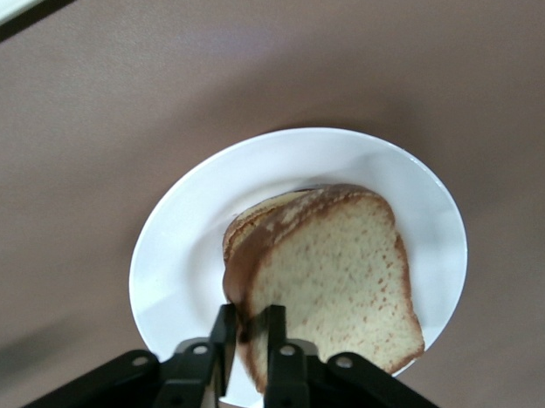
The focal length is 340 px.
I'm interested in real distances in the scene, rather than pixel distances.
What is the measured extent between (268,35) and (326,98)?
0.050 metres

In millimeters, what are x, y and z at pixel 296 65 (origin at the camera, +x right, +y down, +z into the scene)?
(14, -83, 201)

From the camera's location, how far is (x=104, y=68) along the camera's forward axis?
192 mm

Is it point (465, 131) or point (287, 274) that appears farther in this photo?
point (465, 131)

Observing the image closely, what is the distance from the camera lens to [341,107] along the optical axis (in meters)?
0.213

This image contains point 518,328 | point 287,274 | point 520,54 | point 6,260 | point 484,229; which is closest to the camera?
point 287,274

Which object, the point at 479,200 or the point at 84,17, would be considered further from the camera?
the point at 479,200

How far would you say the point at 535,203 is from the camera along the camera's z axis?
252 mm

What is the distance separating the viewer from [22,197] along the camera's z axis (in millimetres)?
215

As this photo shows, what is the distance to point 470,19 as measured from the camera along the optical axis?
7.83 inches

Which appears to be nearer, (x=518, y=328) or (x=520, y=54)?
(x=520, y=54)

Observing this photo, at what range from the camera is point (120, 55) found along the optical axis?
0.624ft

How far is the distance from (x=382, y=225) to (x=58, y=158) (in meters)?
0.195

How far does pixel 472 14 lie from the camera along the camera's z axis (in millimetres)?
198

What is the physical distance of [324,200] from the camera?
158 mm

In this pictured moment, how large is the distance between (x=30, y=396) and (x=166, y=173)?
8.91 inches

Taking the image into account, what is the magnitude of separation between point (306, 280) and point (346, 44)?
0.140 m

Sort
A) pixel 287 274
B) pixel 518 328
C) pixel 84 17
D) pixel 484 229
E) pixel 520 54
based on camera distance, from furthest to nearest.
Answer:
pixel 518 328
pixel 484 229
pixel 520 54
pixel 84 17
pixel 287 274

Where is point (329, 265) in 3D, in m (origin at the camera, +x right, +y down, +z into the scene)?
(0.028, 0.030, 0.164)

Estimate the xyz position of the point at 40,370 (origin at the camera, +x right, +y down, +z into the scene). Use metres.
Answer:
(-0.183, 0.131, 0.267)

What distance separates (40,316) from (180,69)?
207mm

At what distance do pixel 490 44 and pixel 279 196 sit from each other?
6.33 inches

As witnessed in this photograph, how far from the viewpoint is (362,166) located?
0.666 ft
